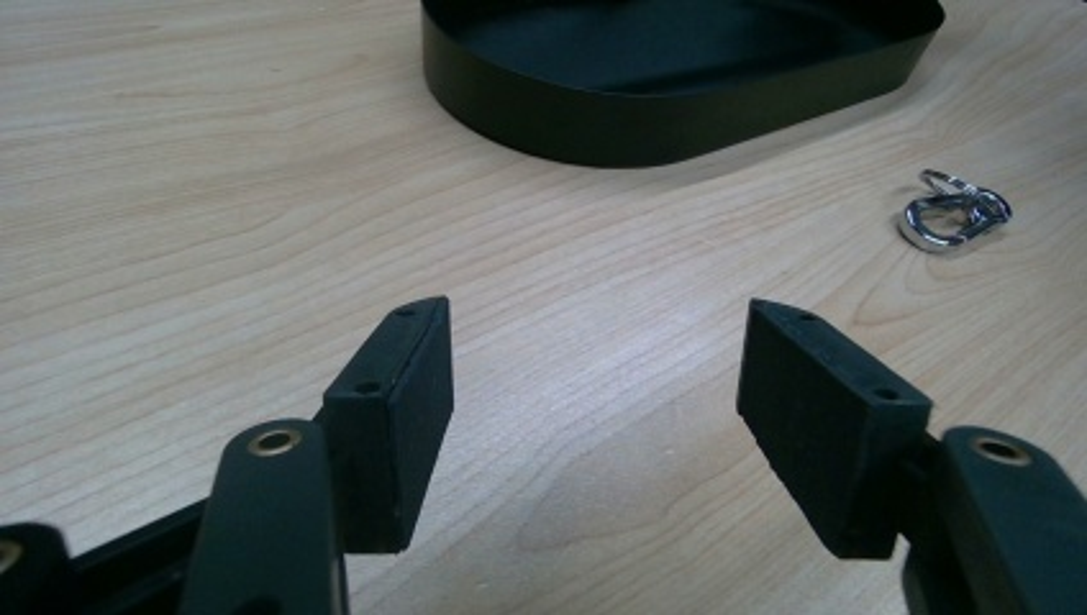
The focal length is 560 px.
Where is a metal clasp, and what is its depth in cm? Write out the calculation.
Pixel: (980, 211)
Edges: (912, 203), (988, 232)
Span in the image = √((988 − 912)² + (232 − 203)²) = 81 px
Real span ≈ 3.0 cm
Distance from the camera = focal length × real span ÷ span in the image = 560 × 3.0 ÷ 81 = 20.7 cm
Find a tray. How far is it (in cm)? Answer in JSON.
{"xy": [575, 60], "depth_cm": 27.3}
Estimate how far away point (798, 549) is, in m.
0.129
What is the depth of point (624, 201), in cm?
20.7
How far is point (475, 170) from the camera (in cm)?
20.9
